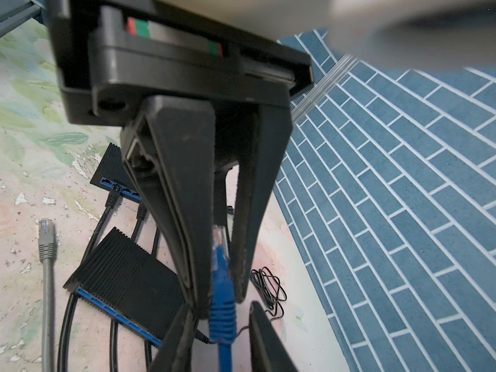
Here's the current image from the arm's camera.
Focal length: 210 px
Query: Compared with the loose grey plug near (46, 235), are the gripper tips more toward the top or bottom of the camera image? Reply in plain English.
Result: The gripper tips are nearer the bottom of the camera image than the loose grey plug near (46, 235).
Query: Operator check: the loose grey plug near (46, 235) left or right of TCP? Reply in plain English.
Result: Hmm, left.
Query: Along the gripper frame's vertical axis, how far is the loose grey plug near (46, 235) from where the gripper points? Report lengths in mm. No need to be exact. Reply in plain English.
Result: It's 52 mm down in the gripper's frame.
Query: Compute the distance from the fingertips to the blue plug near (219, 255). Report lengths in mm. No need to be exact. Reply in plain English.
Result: Around 26 mm, I'd say.
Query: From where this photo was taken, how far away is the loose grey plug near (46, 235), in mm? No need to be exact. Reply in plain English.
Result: It's about 225 mm away.
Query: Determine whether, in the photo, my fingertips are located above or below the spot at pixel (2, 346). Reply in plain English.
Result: In the photo, the fingertips are above the spot at pixel (2, 346).
